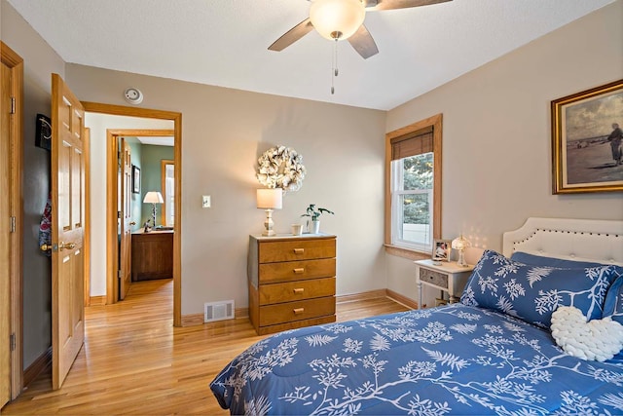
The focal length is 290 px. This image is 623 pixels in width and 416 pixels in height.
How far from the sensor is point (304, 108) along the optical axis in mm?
3471

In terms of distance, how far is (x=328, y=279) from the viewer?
10.1 ft

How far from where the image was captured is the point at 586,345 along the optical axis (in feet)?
4.25

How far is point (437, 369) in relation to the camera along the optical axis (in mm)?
1154

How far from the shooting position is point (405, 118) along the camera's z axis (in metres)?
3.59

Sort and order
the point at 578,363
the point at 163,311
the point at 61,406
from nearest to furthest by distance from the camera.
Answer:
the point at 578,363 → the point at 61,406 → the point at 163,311

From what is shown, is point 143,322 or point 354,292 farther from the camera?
point 354,292

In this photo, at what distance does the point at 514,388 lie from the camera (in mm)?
1054

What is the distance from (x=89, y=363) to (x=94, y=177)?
7.18 ft

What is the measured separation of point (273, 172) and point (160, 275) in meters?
3.04

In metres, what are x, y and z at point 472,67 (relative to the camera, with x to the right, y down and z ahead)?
(1.48, -1.28, 2.66)

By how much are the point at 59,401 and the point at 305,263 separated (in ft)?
6.63

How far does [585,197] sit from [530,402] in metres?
1.61

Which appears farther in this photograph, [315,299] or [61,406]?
[315,299]

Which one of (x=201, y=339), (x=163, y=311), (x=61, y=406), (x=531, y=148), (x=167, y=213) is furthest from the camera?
(x=167, y=213)

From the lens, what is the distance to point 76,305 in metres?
2.37

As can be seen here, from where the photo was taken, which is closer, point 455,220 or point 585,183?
point 585,183

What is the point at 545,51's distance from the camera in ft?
7.02

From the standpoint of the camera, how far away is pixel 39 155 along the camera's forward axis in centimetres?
216

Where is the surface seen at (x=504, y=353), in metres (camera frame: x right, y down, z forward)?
(0.87, 0.65, 1.30)

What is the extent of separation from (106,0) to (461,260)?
130 inches

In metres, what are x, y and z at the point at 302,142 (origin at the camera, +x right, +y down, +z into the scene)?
(-0.11, -0.78, 3.47)

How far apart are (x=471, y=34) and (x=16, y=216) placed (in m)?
3.34
